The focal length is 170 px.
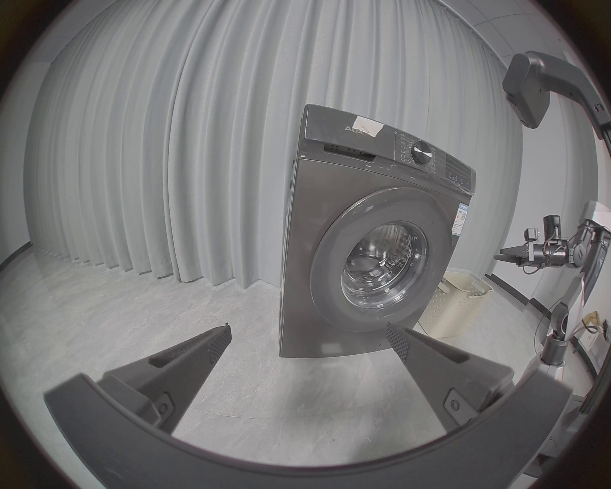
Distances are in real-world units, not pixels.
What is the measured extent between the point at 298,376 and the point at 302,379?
2.0cm

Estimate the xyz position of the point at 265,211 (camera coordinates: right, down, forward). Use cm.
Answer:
(-21.1, -17.8, 87.3)

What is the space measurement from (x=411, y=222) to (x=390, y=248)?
0.622ft

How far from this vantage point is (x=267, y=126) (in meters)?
0.712

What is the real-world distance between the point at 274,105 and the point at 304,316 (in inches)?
37.16

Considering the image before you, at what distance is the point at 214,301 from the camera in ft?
2.729

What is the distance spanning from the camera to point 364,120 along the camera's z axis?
300 millimetres

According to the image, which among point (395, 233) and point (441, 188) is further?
point (395, 233)

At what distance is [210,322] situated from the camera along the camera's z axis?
0.698 meters

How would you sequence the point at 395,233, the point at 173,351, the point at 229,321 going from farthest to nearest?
the point at 229,321 > the point at 395,233 > the point at 173,351

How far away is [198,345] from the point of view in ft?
0.216

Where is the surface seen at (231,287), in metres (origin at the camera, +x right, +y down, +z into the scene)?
(-0.456, 0.272, 0.969)

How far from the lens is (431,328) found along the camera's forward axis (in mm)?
720

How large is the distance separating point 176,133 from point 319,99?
729mm

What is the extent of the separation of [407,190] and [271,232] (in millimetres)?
708

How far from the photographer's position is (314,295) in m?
0.429

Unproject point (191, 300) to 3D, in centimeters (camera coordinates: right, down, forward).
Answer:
(-64.4, 31.9, 79.9)

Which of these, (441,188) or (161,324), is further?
(161,324)

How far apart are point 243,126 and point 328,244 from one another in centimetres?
70.7

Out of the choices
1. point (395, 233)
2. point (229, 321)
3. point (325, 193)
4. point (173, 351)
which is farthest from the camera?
point (229, 321)

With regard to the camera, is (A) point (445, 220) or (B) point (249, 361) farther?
(B) point (249, 361)

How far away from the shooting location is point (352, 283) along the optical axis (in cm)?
59.8

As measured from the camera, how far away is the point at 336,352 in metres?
0.610
